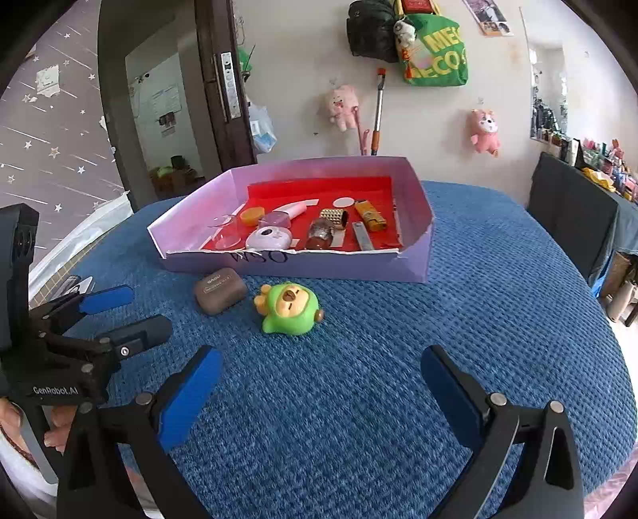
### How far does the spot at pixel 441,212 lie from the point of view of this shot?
315 millimetres

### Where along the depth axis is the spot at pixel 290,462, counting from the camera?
111 millimetres

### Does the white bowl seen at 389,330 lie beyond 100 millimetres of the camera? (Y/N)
White bowl not visible

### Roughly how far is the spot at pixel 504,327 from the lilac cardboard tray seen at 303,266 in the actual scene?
186 millimetres

